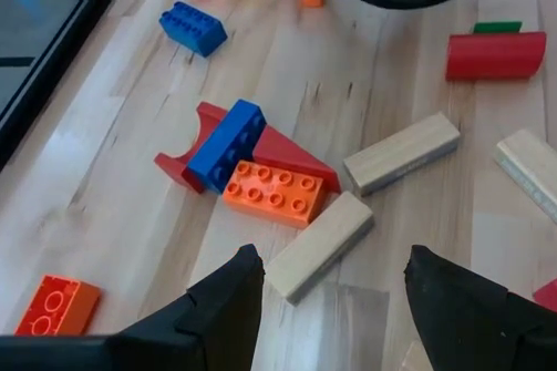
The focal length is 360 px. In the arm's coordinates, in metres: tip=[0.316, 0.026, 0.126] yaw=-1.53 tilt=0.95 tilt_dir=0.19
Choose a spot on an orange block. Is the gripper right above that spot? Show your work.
Orange block: at (278, 194)
Spot straight below the gripper: (360, 345)
Offset right in the image: about -0.042 m
Offset up in the image: about 0.089 m
Image right, in the arm's axes = (cos(yaw), sin(yaw)) = (cos(-1.53), sin(-1.53)) = (0.041, -0.999)
Image up, in the arm's axes = (-sin(yaw), cos(yaw)) = (0.999, 0.041)
Move = offset right * image right + offset up * image up = -0.042 * (0.041, -0.999) + 0.089 * (0.999, 0.041) = (0.087, 0.046) m
Goal = tip + move = (0.316, 0.026) + (0.087, 0.046) = (0.403, 0.072) m
Distance to move = sqrt(0.087^2 + 0.046^2) = 0.098 m
Lined up (within 0.02 m)? 0.098 >= 0.02, so no
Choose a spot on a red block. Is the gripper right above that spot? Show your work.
Red block: at (499, 55)
Spot straight below the gripper: (360, 345)
Offset right in the image: about 0.115 m
Offset up in the image: about 0.176 m
Image right, in the arm's axes = (cos(yaw), sin(yaw)) = (cos(-1.53), sin(-1.53)) = (0.041, -0.999)
Image up, in the arm's axes = (-sin(yaw), cos(yaw)) = (0.999, 0.041)
Move = offset right * image right + offset up * image up = 0.115 * (0.041, -0.999) + 0.176 * (0.999, 0.041) = (0.181, -0.108) m
Goal = tip + move = (0.316, 0.026) + (0.181, -0.108) = (0.497, -0.082) m
Distance to move = sqrt(0.181^2 + (-0.108)^2) = 0.211 m
Lined up (within 0.02 m)? 0.211 >= 0.02, so no
